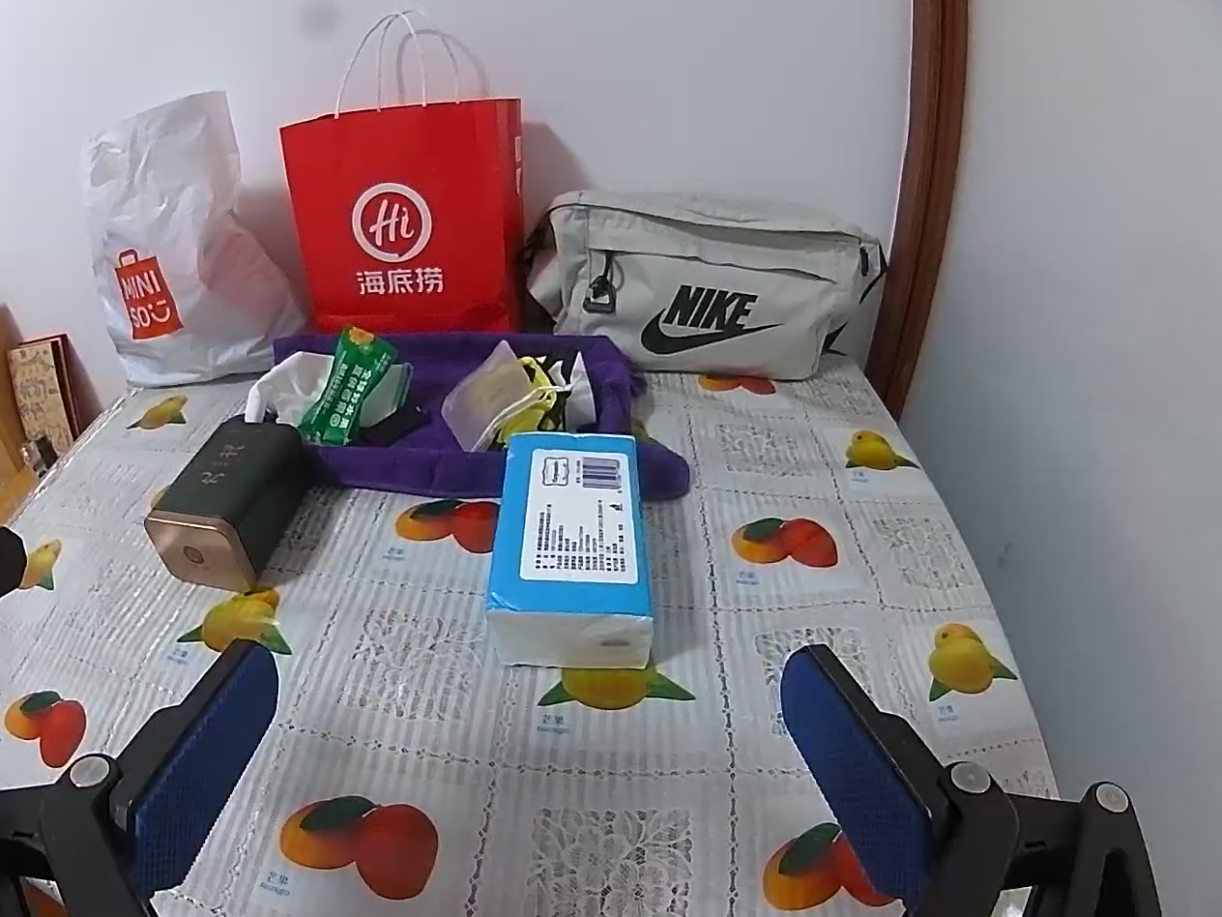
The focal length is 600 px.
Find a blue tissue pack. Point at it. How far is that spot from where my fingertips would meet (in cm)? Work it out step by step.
Where the fingertips would meet: at (536, 639), depth ≈ 12.9 cm
Blue tissue pack: at (568, 596), depth ≈ 30.8 cm
Forward = object depth − fingertip depth = 30.8 − 12.9 = 17.9 cm
Right of the fingertips ≈ 1.9 cm
Down from the fingertips ≈ 2.7 cm
Straight-line distance = √(forward² + right² + down²) = √(17.9² + 1.9² + 2.7²) = 18.2 cm
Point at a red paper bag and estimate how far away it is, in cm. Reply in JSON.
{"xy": [408, 198], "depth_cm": 53.4}
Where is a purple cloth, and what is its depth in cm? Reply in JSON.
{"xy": [429, 465], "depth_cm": 44.6}
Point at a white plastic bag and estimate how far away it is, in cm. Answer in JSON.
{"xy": [192, 299], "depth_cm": 52.5}
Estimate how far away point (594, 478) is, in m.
0.38
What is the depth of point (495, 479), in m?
0.45
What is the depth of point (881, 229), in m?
0.62
